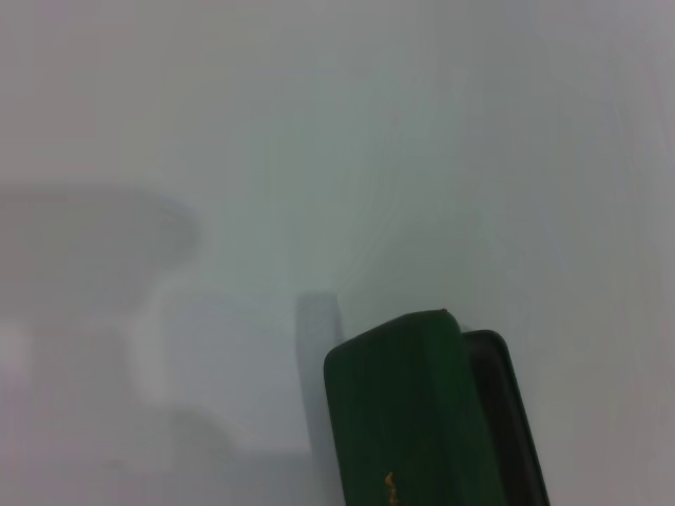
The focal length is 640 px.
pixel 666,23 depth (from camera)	39 centimetres
